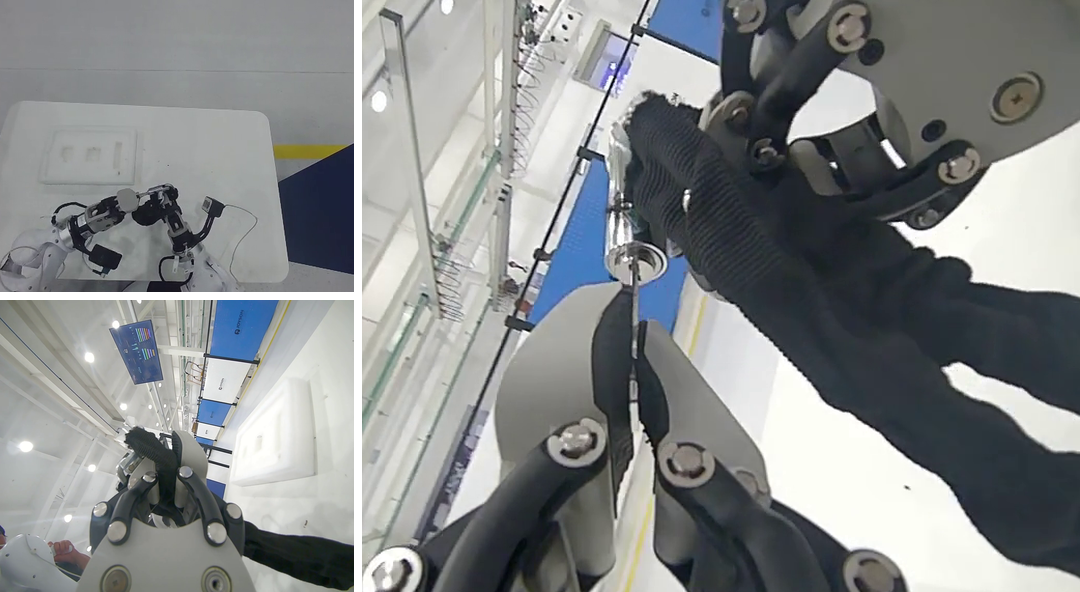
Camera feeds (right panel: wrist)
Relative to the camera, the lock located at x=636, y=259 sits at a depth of 0.14 metres.
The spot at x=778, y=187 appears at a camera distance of 0.13 metres.
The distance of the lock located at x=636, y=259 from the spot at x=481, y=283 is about 7.00 metres.
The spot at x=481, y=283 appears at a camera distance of 6.35 metres.
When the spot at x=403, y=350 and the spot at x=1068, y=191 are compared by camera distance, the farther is the spot at x=403, y=350.
